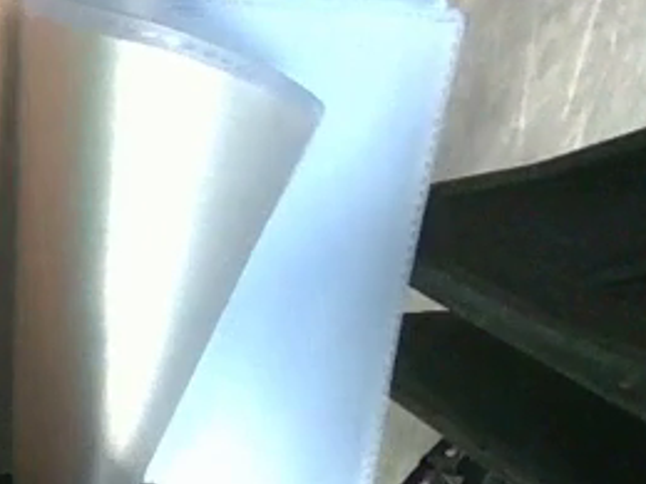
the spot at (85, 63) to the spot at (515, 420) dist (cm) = 12.5
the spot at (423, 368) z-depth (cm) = 21.4
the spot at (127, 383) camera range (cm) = 11.6
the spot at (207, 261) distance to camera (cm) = 12.1
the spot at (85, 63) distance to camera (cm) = 10.8
